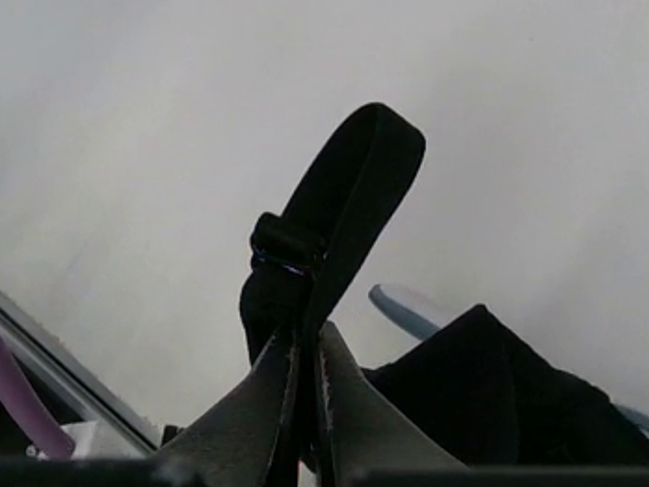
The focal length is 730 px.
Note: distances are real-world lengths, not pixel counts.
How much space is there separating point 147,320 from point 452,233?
0.729 feet

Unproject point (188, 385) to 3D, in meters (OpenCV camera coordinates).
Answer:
(-0.092, 0.096, 0.489)

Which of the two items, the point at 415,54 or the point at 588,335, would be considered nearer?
the point at 588,335

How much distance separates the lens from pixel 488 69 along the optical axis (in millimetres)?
489

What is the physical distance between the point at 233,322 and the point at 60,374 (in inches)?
5.45

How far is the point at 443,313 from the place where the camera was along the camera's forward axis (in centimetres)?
44.4

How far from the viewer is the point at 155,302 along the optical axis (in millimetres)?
518

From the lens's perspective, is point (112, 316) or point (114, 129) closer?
point (112, 316)

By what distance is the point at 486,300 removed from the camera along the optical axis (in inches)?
17.31

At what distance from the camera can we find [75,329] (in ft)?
1.752

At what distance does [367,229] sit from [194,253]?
0.390 m

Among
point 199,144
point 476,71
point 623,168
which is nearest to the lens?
point 623,168

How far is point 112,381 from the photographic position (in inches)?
20.06

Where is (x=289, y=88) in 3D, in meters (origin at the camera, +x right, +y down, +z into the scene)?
(-0.026, -0.114, 0.537)

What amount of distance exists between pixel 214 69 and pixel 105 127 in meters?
0.102

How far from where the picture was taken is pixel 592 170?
1.456 feet

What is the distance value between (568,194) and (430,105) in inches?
4.40

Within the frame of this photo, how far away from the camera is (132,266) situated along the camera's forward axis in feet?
1.755

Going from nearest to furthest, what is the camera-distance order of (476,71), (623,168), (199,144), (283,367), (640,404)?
(283,367) → (640,404) → (623,168) → (476,71) → (199,144)

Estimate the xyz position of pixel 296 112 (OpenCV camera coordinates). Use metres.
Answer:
(-0.020, -0.095, 0.529)

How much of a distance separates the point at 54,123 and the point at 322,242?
526mm

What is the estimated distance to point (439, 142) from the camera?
0.483m

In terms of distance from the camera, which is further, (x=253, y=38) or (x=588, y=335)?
(x=253, y=38)
